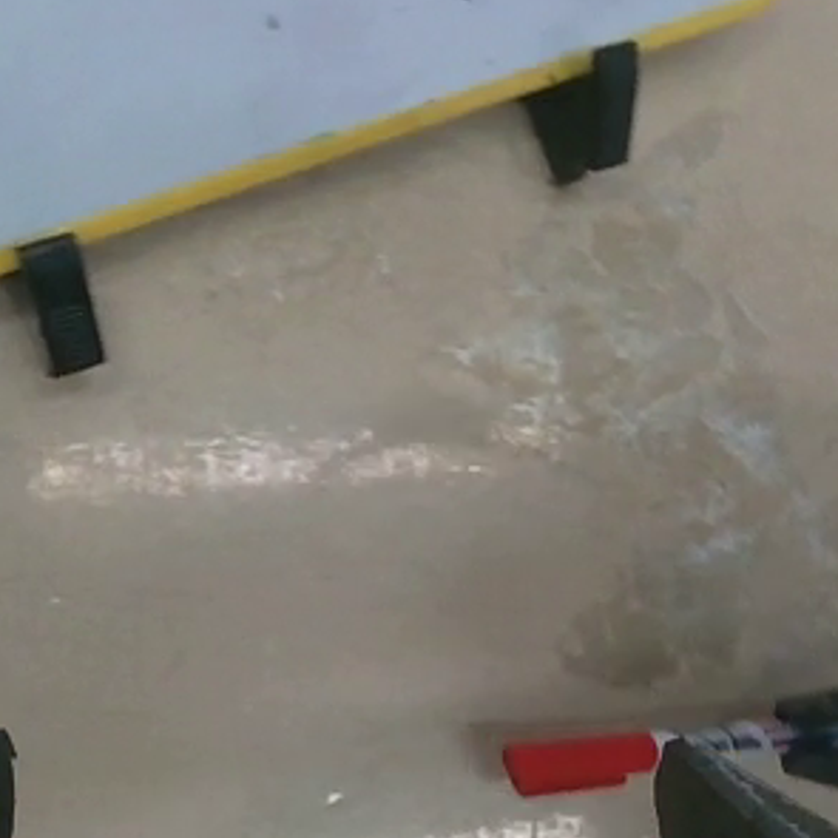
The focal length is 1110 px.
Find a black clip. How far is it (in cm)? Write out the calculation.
Pixel: (583, 115)
Edges: (581, 77), (615, 164)
Apparent size = √((615 - 581)² + (164 - 77)²) = 93 px
Physical size ≈ 2.4 cm
Depth = focal length · physical size / apparent size = 1110 · 2.4 / 93 = 28.6 cm
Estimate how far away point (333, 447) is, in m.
0.286
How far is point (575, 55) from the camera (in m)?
0.283
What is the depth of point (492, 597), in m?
0.298
